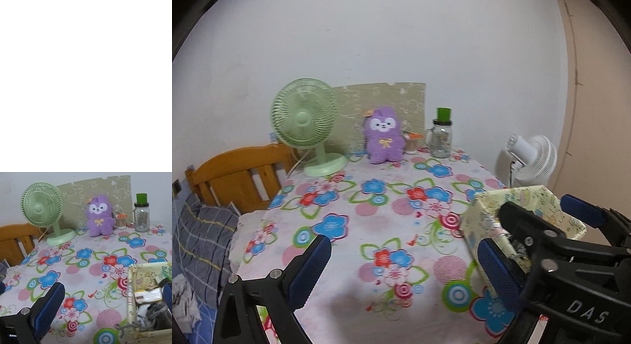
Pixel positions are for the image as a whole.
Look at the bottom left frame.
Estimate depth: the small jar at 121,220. roughly 63.3 centimetres
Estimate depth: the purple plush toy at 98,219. roughly 60.7 centimetres
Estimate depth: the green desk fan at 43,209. roughly 52.0 centimetres
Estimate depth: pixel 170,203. roughly 58.3 centimetres
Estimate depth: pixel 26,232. roughly 83.5 centimetres
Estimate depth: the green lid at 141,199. roughly 50.0 centimetres
